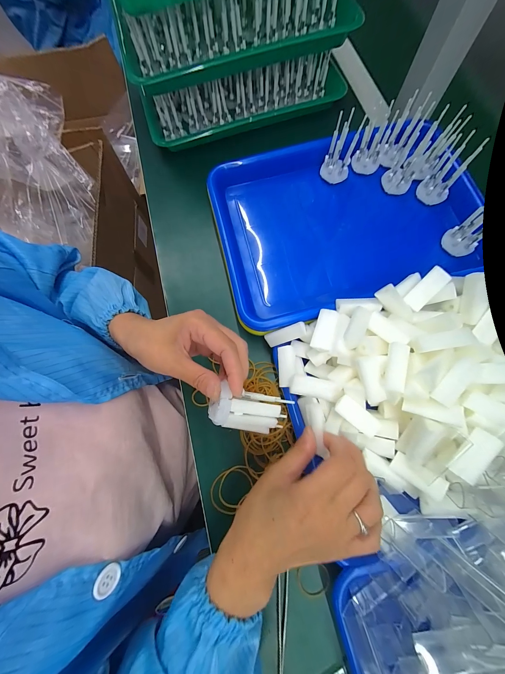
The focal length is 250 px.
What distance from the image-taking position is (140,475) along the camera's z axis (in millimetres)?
231

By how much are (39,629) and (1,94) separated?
28.56 inches

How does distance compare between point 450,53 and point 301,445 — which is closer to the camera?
point 301,445

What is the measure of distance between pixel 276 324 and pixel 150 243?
23.99 inches

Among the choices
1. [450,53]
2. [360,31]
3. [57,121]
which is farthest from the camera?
[360,31]

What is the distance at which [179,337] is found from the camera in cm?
22.4

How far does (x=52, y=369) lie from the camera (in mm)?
186

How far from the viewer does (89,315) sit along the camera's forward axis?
0.843ft

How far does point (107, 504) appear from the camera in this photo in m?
0.195

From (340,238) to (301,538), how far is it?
0.404 meters

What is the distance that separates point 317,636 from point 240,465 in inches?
6.84

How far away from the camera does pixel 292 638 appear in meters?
0.241

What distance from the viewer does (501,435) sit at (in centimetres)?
20.8

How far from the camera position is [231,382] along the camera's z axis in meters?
0.207

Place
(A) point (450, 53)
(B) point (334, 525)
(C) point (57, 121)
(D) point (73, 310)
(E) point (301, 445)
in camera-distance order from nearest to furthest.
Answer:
(B) point (334, 525), (E) point (301, 445), (D) point (73, 310), (A) point (450, 53), (C) point (57, 121)

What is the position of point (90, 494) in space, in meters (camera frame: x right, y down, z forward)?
(-0.122, 0.119, 0.186)

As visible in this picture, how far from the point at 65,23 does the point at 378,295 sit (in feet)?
3.898

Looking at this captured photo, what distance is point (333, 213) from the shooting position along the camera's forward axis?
392 mm

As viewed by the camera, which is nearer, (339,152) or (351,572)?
(351,572)

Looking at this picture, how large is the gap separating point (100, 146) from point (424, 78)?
550 mm

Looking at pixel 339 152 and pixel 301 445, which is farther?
pixel 339 152

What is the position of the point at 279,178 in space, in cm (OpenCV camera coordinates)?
(4.0, -23.4, 36.2)

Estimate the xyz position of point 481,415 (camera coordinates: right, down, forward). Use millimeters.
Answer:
(201, 69, 216)
